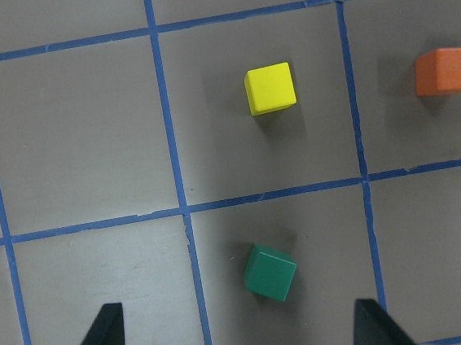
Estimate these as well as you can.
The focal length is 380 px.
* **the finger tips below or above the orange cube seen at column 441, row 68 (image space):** below
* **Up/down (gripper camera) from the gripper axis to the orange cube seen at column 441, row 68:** up
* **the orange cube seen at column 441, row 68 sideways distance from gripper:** 27 centimeters to the right
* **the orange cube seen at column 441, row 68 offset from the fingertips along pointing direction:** 30 centimeters
